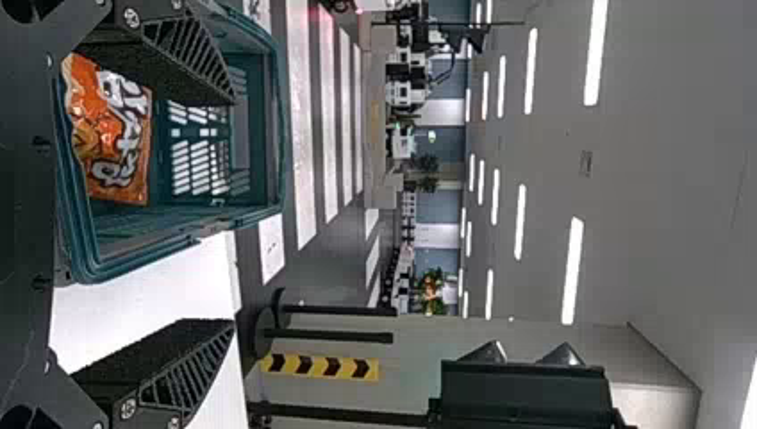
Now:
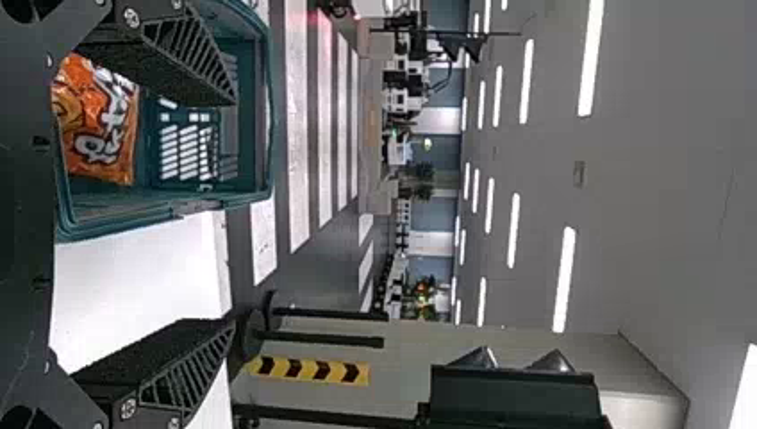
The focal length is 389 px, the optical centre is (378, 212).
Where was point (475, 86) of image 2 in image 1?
[478, 77]
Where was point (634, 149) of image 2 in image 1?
[642, 138]
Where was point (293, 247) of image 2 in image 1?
[300, 244]
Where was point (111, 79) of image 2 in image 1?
[122, 103]
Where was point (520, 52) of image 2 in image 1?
[524, 41]
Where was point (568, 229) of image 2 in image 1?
[575, 220]
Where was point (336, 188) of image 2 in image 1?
[341, 184]
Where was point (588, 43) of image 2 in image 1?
[593, 31]
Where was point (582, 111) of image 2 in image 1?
[588, 101]
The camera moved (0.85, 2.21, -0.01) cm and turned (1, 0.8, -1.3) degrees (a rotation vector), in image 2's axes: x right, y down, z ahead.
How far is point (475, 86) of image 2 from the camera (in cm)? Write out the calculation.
Same point in image 1: (478, 77)
Lens distortion: small
With the camera's turn undone = (478, 77) rotated by (-1, -0.8, 1.3) degrees = (475, 87)
Disparity in y = 87 − 86 = 1 px, too small to triangulate
Depth by eye ≈ 1062.3 cm
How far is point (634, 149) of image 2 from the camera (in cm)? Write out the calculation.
Same point in image 1: (642, 138)
Lens distortion: small
With the camera's turn undone = (642, 138) rotated by (-1, -0.8, 1.3) degrees = (635, 152)
Disparity in y = 152 − 149 = 3 px, too small to triangulate
Depth by eye ≈ 292.1 cm
